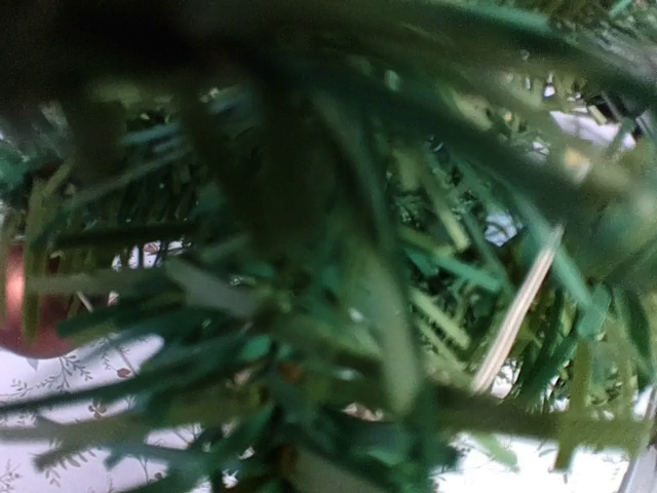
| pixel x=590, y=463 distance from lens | 10 inches |
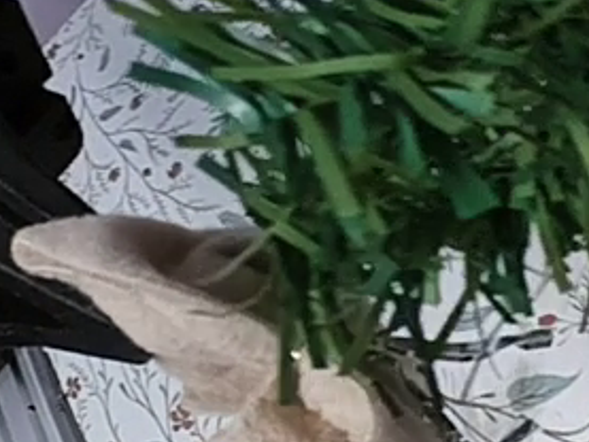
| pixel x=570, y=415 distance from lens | 11 inches |
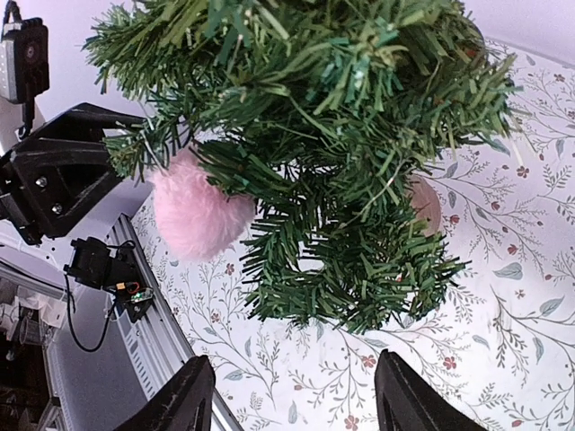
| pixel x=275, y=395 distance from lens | 13 inches |
